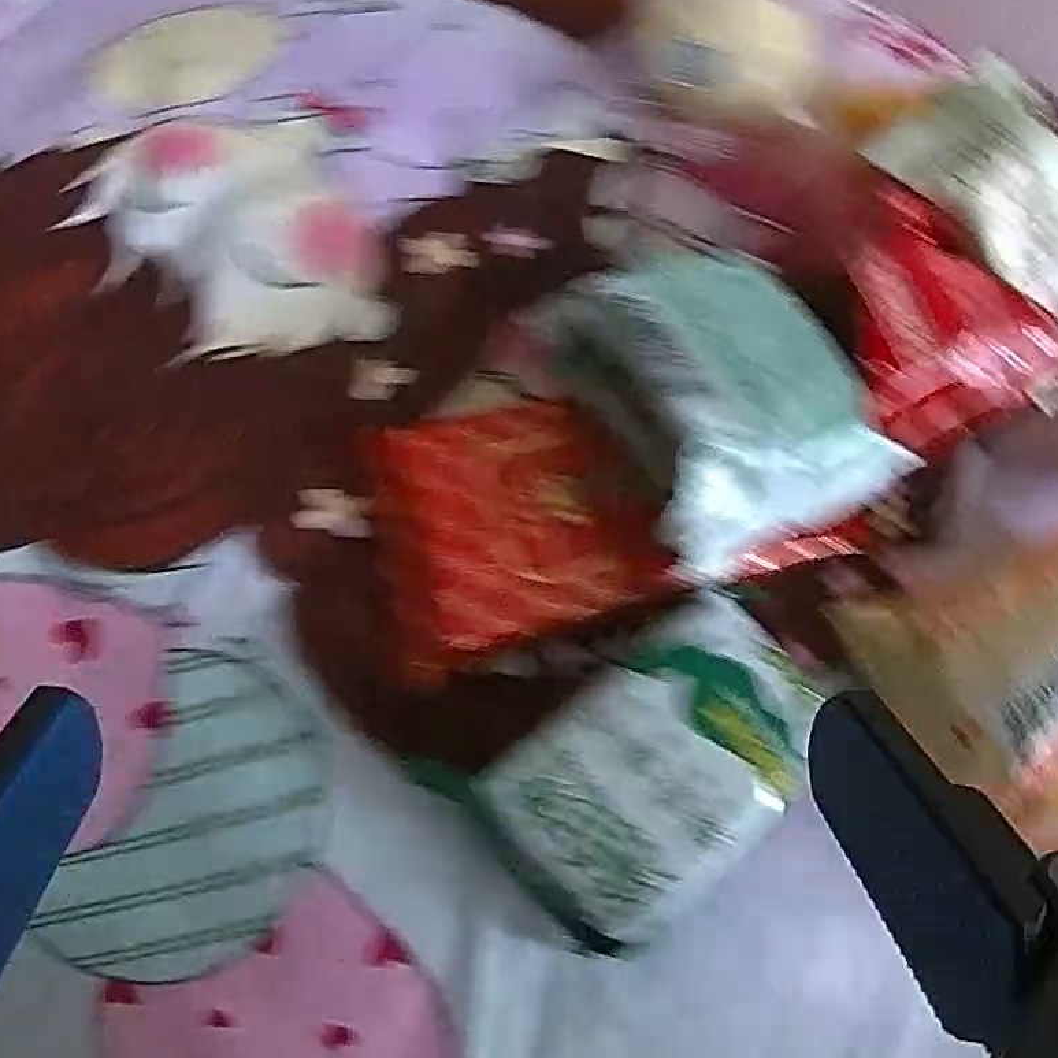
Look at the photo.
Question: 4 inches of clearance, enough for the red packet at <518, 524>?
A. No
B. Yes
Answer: B. Yes

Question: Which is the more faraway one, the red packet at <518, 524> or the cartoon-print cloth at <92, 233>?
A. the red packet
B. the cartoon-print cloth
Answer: B. the cartoon-print cloth

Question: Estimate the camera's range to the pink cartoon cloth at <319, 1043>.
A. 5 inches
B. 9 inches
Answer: A. 5 inches

